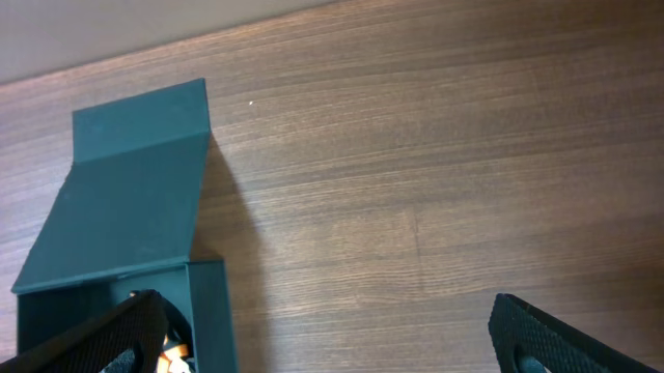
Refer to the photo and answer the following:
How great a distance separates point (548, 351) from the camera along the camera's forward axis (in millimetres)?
71

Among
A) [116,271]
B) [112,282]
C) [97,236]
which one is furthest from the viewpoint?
[112,282]

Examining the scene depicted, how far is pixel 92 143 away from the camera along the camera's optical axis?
1.506ft

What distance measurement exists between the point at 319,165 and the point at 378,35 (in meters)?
0.185

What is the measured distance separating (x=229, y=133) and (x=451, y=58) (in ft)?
0.965

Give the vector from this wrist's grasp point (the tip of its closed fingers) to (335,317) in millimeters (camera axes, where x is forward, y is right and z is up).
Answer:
(283, 8, -114)

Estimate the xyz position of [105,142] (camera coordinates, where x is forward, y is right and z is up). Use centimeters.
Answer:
(45.7, -30.6, 5.9)

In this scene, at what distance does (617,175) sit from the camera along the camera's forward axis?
14.36 inches

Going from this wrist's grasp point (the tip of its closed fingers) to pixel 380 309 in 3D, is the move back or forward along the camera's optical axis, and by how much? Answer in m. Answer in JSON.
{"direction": "forward", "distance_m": 0.278}

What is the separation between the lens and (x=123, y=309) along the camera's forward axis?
7.8 cm

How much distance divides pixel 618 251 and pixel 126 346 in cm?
44.8

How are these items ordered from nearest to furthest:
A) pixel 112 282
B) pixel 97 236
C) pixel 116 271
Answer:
pixel 116 271 < pixel 97 236 < pixel 112 282

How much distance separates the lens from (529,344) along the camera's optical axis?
0.252 ft

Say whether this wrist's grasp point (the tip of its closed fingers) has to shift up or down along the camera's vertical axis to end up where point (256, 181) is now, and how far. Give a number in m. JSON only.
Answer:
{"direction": "up", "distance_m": 0.039}

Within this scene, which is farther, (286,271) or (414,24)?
(414,24)

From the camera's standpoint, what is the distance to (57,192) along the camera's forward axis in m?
0.453

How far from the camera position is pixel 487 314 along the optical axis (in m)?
0.357

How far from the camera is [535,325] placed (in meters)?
0.075

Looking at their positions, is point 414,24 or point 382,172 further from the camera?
point 414,24

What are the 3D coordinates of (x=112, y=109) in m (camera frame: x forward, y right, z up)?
(0.465, -0.301, 0.106)

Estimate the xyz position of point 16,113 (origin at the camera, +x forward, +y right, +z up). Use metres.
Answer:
(0.485, -0.455, 0.105)

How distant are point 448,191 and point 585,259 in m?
0.157

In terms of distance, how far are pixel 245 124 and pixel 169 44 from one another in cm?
17.2

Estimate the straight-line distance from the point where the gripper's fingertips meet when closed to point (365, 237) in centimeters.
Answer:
29.8

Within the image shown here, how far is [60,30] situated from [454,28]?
492 mm

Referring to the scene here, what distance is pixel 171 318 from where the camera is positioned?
0.400 m
